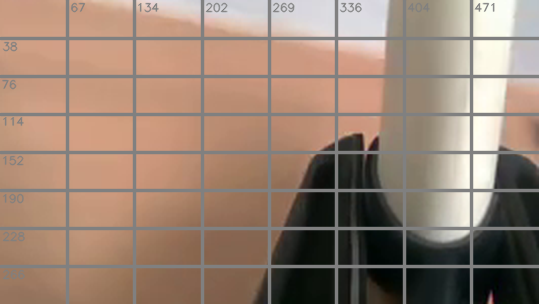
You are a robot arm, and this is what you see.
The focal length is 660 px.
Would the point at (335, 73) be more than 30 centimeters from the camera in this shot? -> yes
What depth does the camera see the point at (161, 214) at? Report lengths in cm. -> Maybe 58.4 centimeters.
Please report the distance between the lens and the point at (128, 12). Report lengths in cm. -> The camera is 71.0 centimeters from the point at (128, 12).
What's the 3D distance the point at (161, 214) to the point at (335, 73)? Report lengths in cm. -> I get 28.6 centimeters.
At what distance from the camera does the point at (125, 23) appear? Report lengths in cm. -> It's about 70.0 centimeters away.
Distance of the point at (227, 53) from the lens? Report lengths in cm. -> It's 72.3 centimeters away.
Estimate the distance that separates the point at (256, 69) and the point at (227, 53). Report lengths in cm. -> Close to 3.4 centimeters.
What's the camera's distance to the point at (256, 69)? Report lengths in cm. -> About 72.3 centimeters from the camera.
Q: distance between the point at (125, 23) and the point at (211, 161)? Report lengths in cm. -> It comes to 17.6 centimeters.
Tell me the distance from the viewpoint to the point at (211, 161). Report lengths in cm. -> The depth is 63.4 centimeters.
